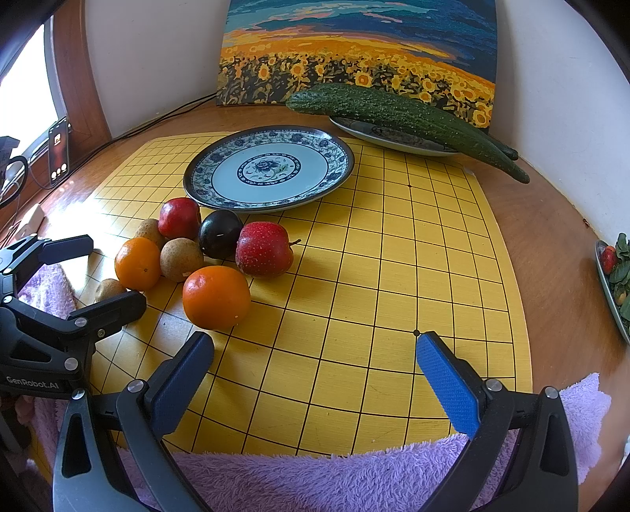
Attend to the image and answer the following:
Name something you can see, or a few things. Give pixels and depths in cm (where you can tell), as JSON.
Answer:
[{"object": "purple towel", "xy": [315, 485]}, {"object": "cucumber", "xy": [402, 118], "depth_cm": 20.4}, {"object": "worktop", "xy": [551, 236]}, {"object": "phone", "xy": [59, 158]}]

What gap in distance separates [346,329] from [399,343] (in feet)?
0.09

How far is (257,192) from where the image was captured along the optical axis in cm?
18.0

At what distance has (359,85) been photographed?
0.30 m

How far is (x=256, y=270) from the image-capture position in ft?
0.39

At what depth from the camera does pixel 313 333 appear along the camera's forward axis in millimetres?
119

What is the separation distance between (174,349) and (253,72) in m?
0.45

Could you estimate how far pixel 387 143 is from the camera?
0.688 ft

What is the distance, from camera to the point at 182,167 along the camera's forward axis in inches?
8.66

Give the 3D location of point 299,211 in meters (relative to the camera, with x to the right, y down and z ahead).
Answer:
(-0.013, -0.038, 0.173)

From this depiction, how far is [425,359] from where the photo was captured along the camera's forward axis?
96mm

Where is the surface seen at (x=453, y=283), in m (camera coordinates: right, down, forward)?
(0.087, 0.013, 0.138)

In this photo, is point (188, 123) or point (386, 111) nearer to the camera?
point (386, 111)

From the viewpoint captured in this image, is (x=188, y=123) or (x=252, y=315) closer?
(x=252, y=315)

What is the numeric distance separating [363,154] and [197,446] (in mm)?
271

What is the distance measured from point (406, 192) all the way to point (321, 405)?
0.17m

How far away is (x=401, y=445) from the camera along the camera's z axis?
0.273 feet

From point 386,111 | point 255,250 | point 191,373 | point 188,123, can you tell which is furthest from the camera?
point 188,123
